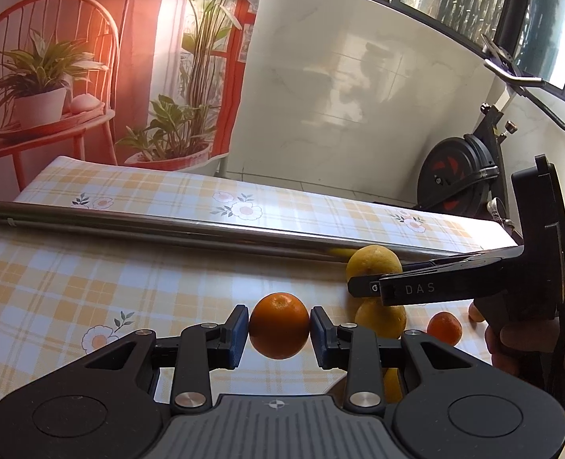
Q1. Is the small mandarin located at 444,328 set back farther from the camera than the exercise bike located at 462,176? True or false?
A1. False.

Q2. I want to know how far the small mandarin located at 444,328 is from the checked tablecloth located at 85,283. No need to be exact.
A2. 34 cm.

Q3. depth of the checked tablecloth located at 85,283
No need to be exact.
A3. 22 cm.

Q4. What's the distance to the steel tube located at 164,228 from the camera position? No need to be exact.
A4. 27 cm.

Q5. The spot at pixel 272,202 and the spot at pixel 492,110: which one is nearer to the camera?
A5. The spot at pixel 272,202.

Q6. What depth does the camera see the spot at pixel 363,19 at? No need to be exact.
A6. 103 cm.

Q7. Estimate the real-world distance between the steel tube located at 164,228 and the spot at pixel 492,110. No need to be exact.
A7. 131 cm.

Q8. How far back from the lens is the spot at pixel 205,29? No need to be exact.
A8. 74 cm.

